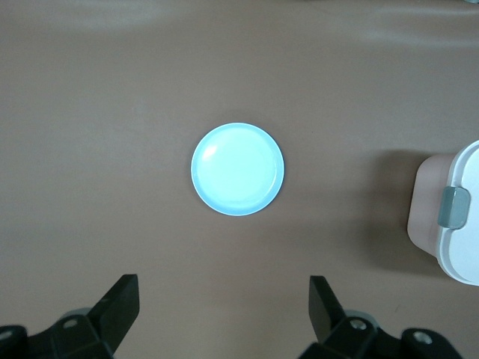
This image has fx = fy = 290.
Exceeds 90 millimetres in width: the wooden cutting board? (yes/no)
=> I don't see a wooden cutting board.
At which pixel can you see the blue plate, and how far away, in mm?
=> <237, 169>, 594 millimetres
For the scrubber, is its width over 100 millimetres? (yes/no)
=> I'd need a view that shows the scrubber, and this one doesn't.
